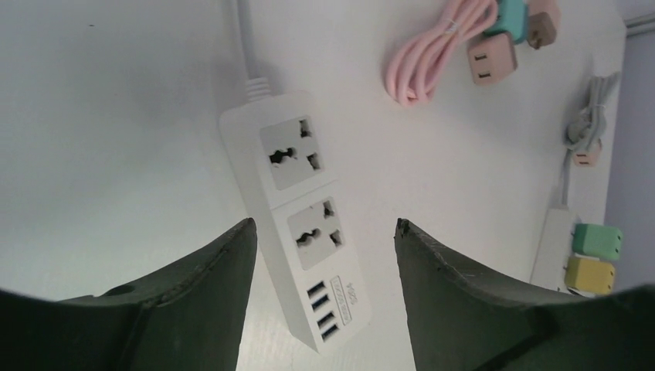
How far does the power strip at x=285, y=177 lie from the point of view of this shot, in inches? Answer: 7.0
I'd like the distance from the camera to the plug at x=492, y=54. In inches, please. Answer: 12.4
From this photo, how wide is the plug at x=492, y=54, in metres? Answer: 0.047
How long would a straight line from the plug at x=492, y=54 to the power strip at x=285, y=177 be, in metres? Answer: 0.258
